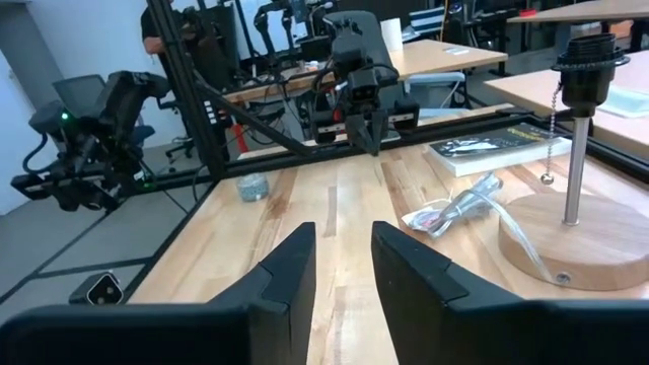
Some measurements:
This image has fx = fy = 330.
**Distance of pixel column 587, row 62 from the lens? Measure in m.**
Maybe 0.284 m.

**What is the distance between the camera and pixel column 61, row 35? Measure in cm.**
347.4 cm or so.

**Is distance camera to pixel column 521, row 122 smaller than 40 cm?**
No.

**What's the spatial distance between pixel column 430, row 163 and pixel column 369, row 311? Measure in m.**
Roughly 0.359 m in a straight line.

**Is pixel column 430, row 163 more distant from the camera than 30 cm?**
Yes.

